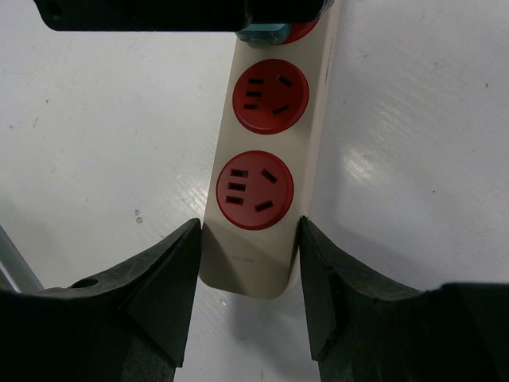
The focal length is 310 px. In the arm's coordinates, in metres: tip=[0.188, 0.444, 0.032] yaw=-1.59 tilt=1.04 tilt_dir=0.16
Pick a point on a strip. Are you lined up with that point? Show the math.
Strip: pixel (246, 269)
Spot straight below the gripper: (249, 228)
Gap right in the image ~ 0.000 m
Gap up in the image ~ -0.019 m
Image right, in the arm's axes = (cos(yaw), sin(yaw)) = (cos(-1.59), sin(-1.59)) = (-0.019, -1.000)
Image up, in the arm's axes = (-sin(yaw), cos(yaw)) = (1.000, -0.019)
Move = gap right * image right + gap up * image up = 0.000 * (-0.019, -1.000) + (-0.019) * (1.000, -0.019) = (-0.019, 0.000) m
New position = tip + move = (0.188, 0.444) + (-0.019, 0.000) = (0.169, 0.444) m
Length of the move = sqrt((-0.019)**2 + 0.000**2) = 0.019 m
Lined up (within 0.02 m)? 0.019 < 0.02, so yes
